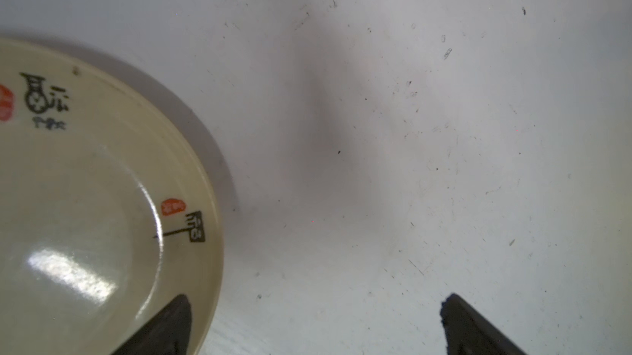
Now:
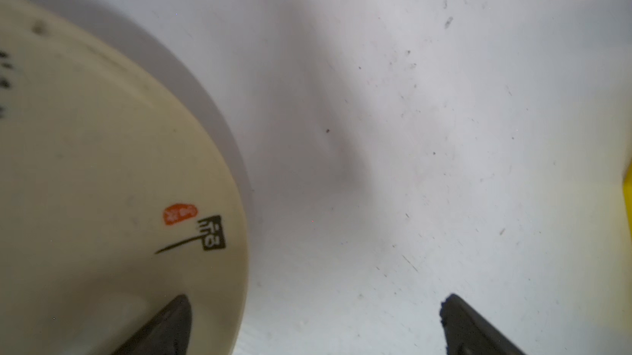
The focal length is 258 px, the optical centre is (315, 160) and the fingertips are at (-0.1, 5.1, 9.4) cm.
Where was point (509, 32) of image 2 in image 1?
[512, 56]
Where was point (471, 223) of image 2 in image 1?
[478, 233]
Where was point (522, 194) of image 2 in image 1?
[533, 207]
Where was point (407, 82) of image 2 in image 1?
[409, 108]
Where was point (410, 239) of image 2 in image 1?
[416, 245]
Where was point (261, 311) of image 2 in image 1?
[282, 298]
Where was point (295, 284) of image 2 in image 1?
[311, 278]
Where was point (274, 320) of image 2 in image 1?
[294, 308]
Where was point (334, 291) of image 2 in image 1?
[345, 287]
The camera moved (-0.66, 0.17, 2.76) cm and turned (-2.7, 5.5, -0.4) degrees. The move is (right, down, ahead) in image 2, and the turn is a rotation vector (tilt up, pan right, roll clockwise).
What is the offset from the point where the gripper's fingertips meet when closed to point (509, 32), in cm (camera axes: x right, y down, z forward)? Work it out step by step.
Match in image 1: (512, 56)
Lens distortion: small
With the camera's turn undone = (512, 56) rotated by (2.7, -5.5, 0.4) degrees = (479, 50)
Disparity in x = 479 - 509 = -30 px
Pixels from centre = 479 - 315 = 164 px
Depth = (focal length × move right - pixels from centre × move ahead) / disparity = (258 × (-0.66) - 164 × 2.76) / (-30) = (-170.28 - 452.64) / (-30) = -622.92 / (-30) = 20.8 cm
Right of the camera ≈ 15.8 cm
Down from the camera ≈ -9.7 cm
From the fingertips = (right, down, depth) - fingertips = (15.8, -9.7, 20.8) - (-0.1, 5.1, 9.4) = (15.9, -14.8, 11.4) cm
Between the fingers? no
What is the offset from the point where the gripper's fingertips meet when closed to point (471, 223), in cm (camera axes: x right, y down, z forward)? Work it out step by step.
Match in image 1: (478, 233)
Lens distortion: small
With the camera's turn undone = (478, 233) rotated by (2.7, -5.5, 0.4) degrees = (443, 218)
Disparity in x = 443 - 471 = -28 px
Pixels from centre = 443 - 315 = 128 px
Depth = (focal length × move right - pixels from centre × move ahead) / disparity = (258 × (-0.66) - 128 × 2.76) / (-28) = (-170.28 - 353.28) / (-28) = -523.56 / (-28) = 18.7 cm
Right of the camera ≈ 11.4 cm
Down from the camera ≈ 4.3 cm
From the fingertips = (right, down, depth) - fingertips = (11.4, 4.3, 18.7) - (-0.1, 5.1, 9.4) = (11.5, -0.8, 9.3) cm
Between the fingers? no
